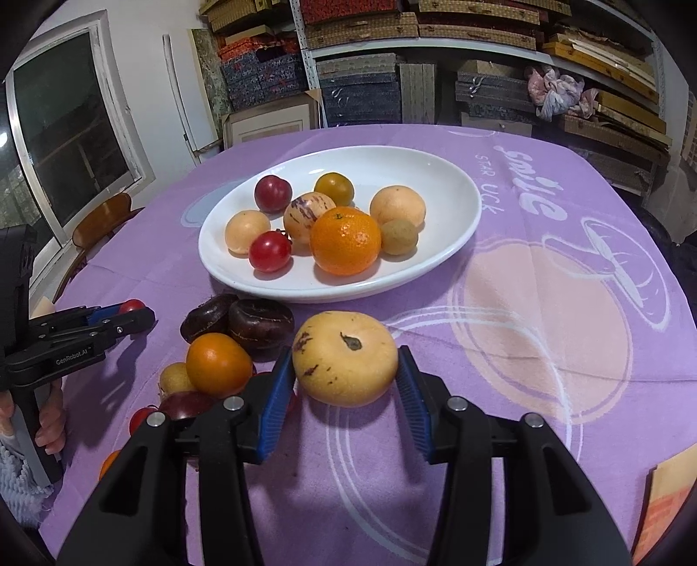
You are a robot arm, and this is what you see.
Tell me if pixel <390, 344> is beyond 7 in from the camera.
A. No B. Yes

A

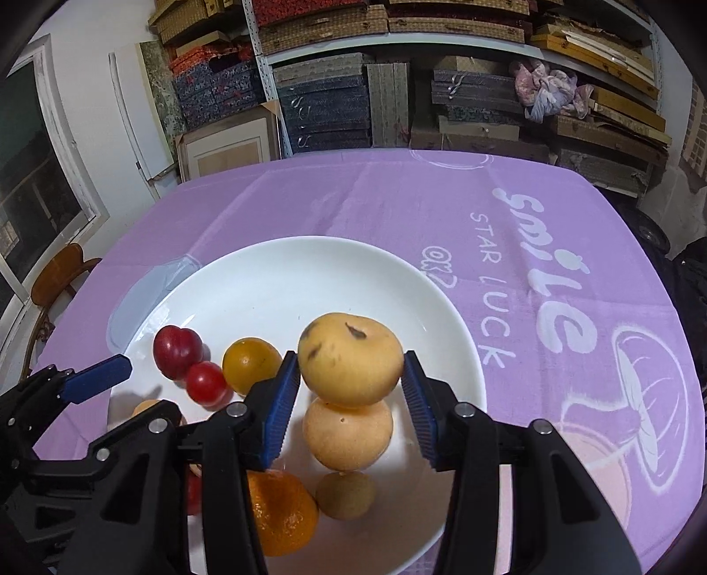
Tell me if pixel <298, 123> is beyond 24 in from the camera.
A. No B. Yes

B

